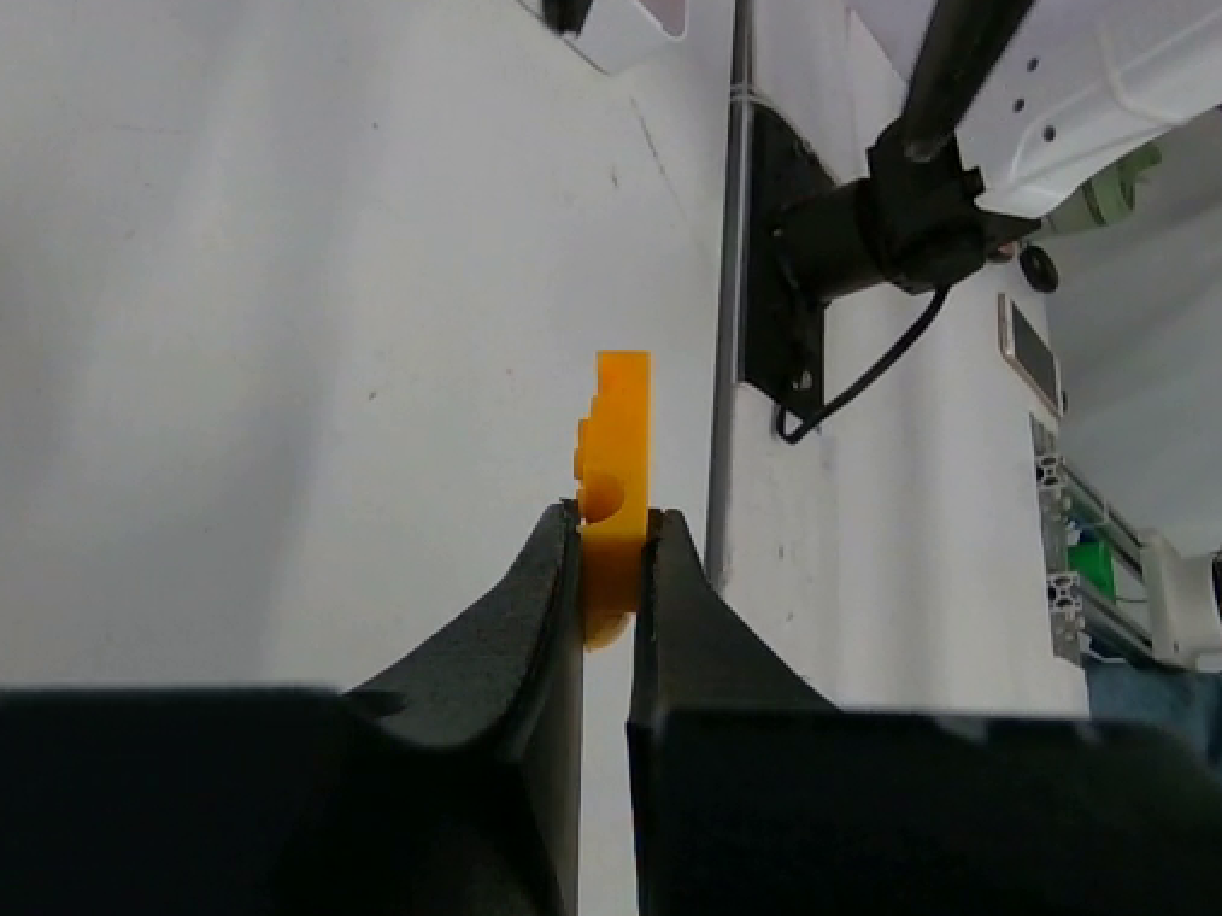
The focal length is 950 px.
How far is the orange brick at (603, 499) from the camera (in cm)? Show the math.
Actual size ≈ 1.0 cm
Edges: (576, 499), (646, 500)
Size in the image = √((646 − 576)² + (500 − 499)²) = 70 px
Depth = focal length × actual size ÷ size in the image = 950 × 1.0 ÷ 70 = 13.6 cm
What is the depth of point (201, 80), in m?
0.300
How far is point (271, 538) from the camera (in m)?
0.285
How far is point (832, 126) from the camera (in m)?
0.679
